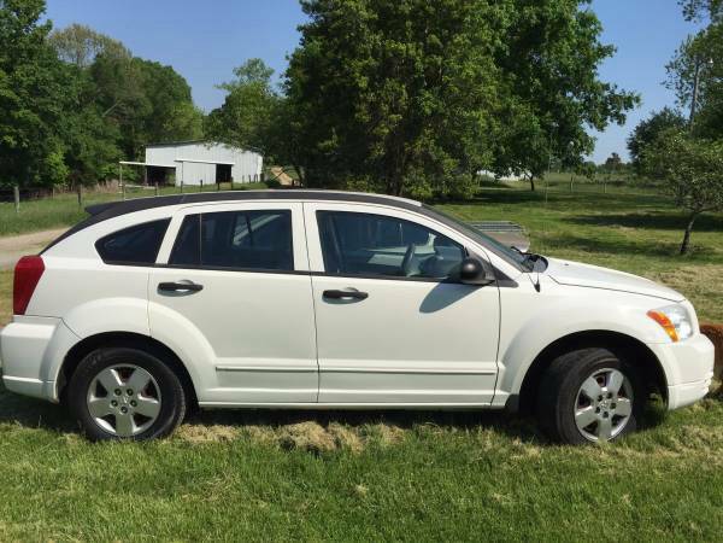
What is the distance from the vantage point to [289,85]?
3422 centimetres

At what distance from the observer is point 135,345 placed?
4129mm

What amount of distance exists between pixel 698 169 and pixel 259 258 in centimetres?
1243

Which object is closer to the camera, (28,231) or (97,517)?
(97,517)

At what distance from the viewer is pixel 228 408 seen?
439 cm

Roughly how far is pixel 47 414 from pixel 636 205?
1350 inches

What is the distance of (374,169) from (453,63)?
428 cm

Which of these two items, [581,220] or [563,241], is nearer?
[563,241]

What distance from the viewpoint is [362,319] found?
4.04 meters

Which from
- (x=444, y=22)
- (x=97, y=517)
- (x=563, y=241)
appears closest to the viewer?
(x=97, y=517)

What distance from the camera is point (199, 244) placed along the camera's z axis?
13.7ft

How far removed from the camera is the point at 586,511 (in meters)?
3.39

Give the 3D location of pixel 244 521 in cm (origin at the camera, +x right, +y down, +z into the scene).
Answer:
(-60, 127, 329)

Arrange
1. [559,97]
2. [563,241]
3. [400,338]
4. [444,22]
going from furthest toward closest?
1. [559,97]
2. [444,22]
3. [563,241]
4. [400,338]

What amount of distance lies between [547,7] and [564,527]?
37.6 metres

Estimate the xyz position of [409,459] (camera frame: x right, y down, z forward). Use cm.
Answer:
(29, 114, 396)

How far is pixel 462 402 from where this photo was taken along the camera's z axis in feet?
13.6

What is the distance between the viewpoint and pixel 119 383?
13.5ft

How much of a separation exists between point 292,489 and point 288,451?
511 millimetres

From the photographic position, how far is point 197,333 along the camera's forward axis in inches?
160

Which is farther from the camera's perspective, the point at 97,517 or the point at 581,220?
the point at 581,220

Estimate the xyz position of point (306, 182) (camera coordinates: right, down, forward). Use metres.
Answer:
(-2.40, -3.87, 28.45)

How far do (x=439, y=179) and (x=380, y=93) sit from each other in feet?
11.4
